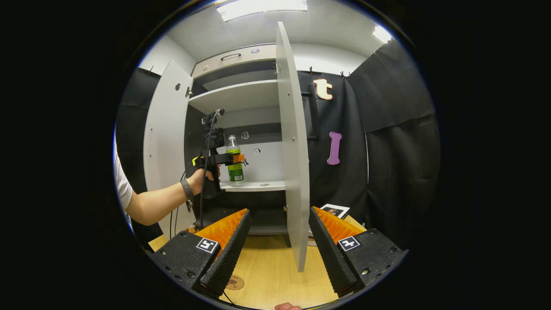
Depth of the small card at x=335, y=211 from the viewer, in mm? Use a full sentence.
The small card at x=335, y=211 has a depth from the camera of 565 mm.

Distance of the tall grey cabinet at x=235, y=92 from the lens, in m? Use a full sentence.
The depth of the tall grey cabinet at x=235, y=92 is 0.499 m.

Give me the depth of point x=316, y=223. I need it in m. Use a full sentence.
Point x=316, y=223 sits 0.115 m from the camera.

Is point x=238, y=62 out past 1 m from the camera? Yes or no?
no

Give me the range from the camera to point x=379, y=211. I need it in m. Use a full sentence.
Point x=379, y=211 lies at roughly 0.811 m from the camera.

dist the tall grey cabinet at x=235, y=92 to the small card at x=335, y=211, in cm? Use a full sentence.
The 3D distance between the tall grey cabinet at x=235, y=92 and the small card at x=335, y=211 comes to 76.8 cm.

